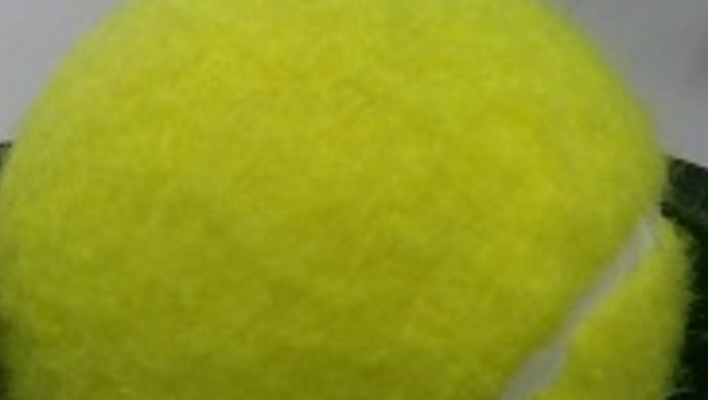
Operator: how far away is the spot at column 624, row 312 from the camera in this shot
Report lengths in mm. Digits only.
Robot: 76
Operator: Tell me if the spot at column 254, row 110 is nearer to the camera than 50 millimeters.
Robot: No.
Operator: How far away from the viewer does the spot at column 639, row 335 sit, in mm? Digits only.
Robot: 77
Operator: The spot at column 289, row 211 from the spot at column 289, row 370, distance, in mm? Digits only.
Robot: 13
